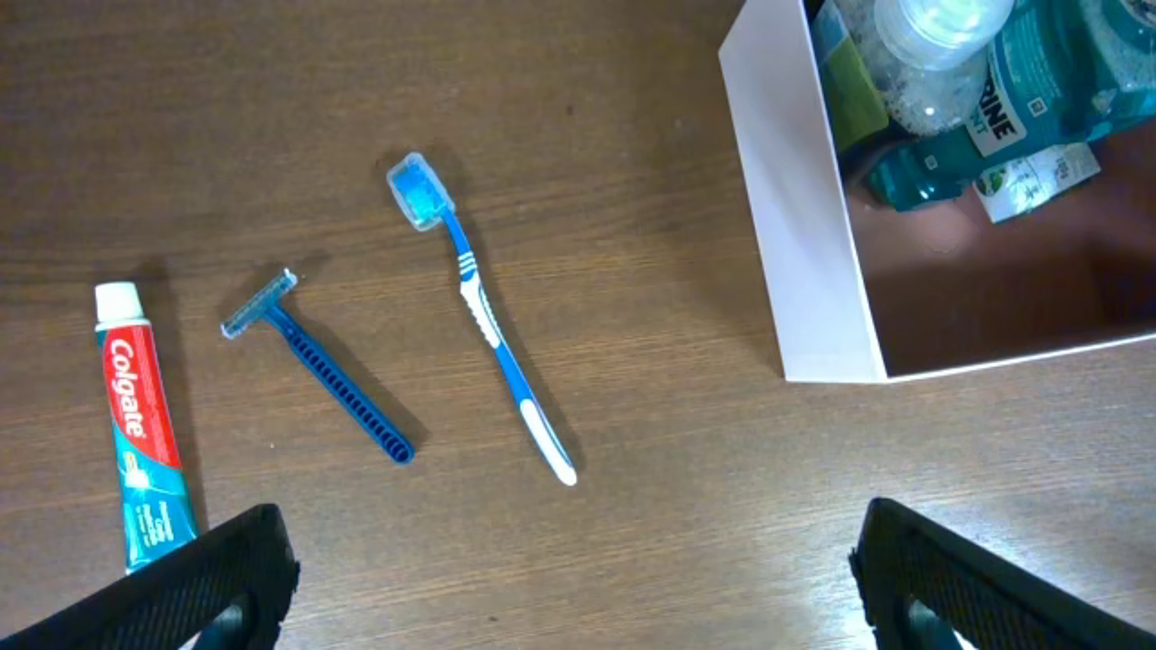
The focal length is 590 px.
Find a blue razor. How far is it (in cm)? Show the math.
Pixel: (262, 307)
Edge pixels: (253, 298), (402, 462)
Apparent size = sqrt((402 - 253)^2 + (462 - 298)^2) = 222 px
Actual size ≈ 11.2 cm
Depth = focal length * actual size / apparent size = 590 * 11.2 / 222 = 29.8 cm
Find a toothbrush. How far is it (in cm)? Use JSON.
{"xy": [419, 190], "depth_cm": 30.2}
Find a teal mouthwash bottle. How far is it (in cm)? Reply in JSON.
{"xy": [1070, 91], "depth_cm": 20.9}
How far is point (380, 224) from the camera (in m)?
0.31
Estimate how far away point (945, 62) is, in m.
0.21
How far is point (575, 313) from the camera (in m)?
0.32
